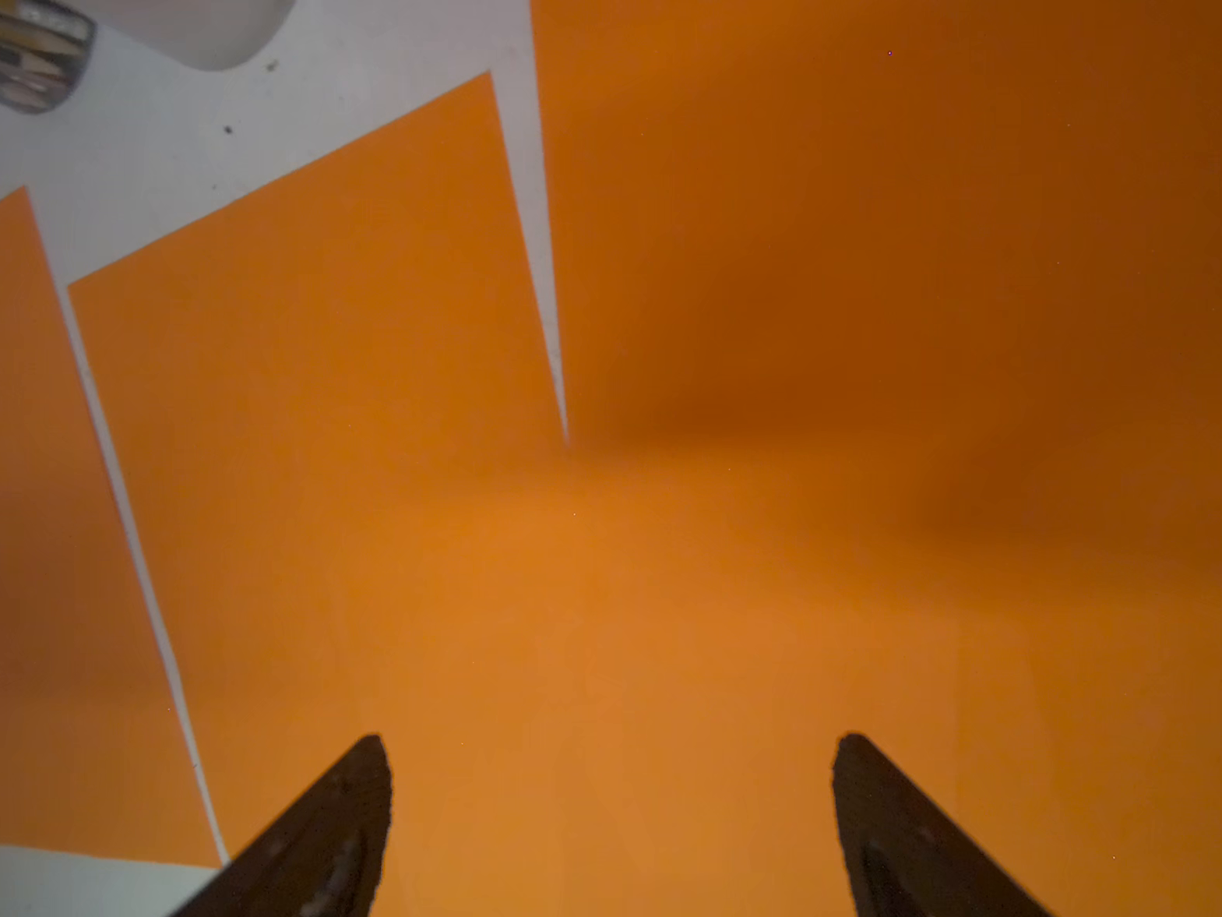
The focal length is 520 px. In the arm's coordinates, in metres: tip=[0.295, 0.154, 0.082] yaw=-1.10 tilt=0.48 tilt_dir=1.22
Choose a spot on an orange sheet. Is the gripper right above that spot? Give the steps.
Orange sheet: at (16, 569)
Where the gripper would land: (700, 617)
Error right in the picture ≈ -0.355 m
Error up in the picture ≈ -0.023 m (measured parallel to the ground, though from here the point appears above the landing spot)
Picture right, in the arm's axes = (cos(yaw), sin(yaw)) = (cos(-1.10), sin(-1.10)) = (0.454, -0.891)
Picture up, in the arm's axes = (-sin(yaw), cos(yaw)) = (0.891, 0.454)
Move = error right * picture right + error up * picture up = -0.355 * (0.454, -0.891) + (-0.023) * (0.891, 0.454) = (-0.182, 0.306) m
Goal = tip + move = (0.295, 0.154) + (-0.182, 0.306) = (0.113, 0.460) m
Length of the move = sqrt((-0.182)^2 + 0.306^2) = 0.356 m
Lined up (within 0.02 m)? 0.356 >= 0.02, so no
